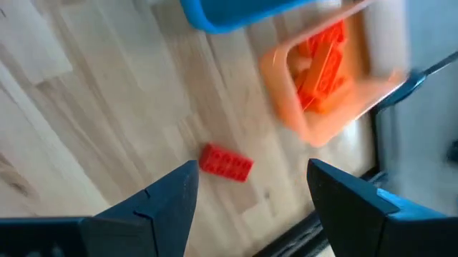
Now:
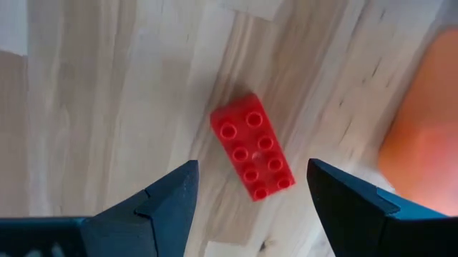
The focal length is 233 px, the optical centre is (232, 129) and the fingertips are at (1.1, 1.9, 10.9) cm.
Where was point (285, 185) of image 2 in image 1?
[250, 166]
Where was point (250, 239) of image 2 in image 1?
[258, 196]
